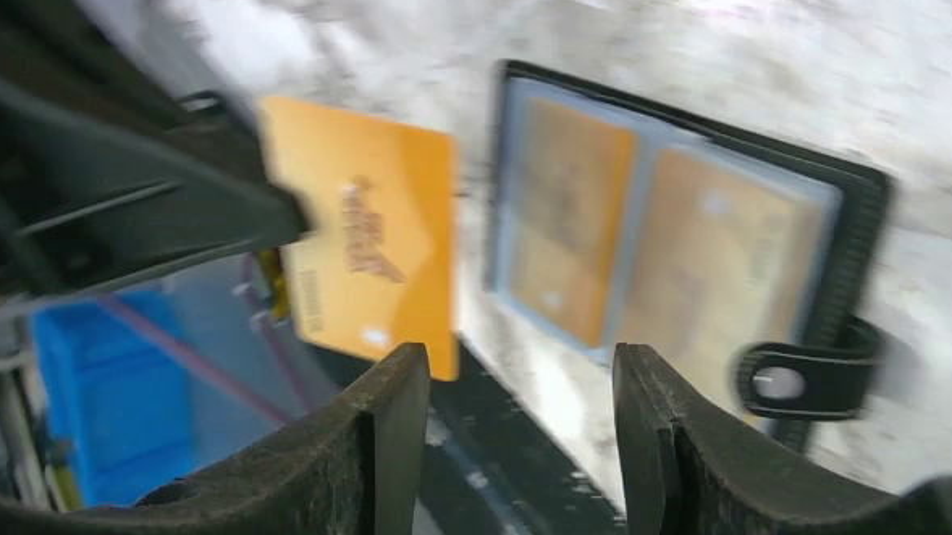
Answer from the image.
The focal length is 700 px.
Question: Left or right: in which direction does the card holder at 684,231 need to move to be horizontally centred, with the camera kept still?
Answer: left

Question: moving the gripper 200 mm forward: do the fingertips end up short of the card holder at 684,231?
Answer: no

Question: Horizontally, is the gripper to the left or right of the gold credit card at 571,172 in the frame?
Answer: left

